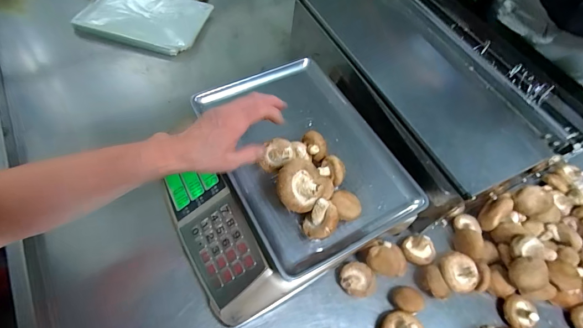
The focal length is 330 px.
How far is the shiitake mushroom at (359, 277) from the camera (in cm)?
50.2
